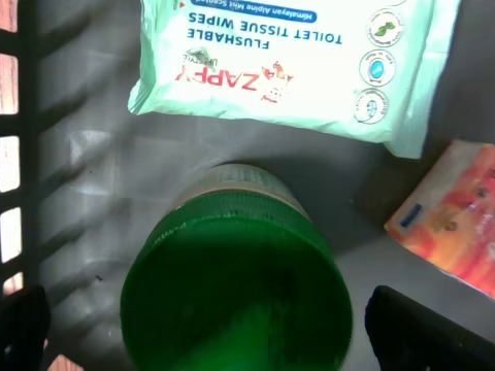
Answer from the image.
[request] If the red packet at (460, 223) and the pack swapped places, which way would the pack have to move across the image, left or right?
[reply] right
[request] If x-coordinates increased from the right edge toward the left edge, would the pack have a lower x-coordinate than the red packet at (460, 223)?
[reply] no
